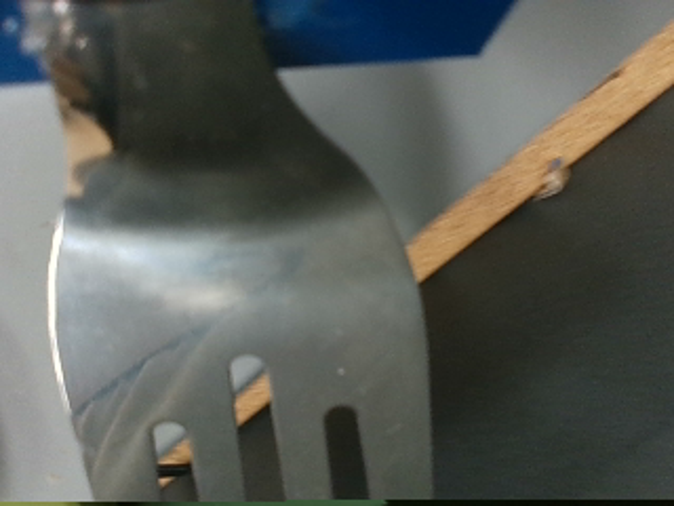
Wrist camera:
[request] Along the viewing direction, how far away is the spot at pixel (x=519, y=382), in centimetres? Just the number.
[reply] 29.4
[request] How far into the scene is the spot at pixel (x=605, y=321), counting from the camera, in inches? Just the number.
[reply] 11.2
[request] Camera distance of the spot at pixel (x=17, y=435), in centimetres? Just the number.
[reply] 14.0
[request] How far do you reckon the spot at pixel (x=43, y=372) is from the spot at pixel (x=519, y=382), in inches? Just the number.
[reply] 8.5
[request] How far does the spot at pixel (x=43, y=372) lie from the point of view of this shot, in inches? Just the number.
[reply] 5.3
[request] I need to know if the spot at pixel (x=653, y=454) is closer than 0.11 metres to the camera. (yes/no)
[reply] no
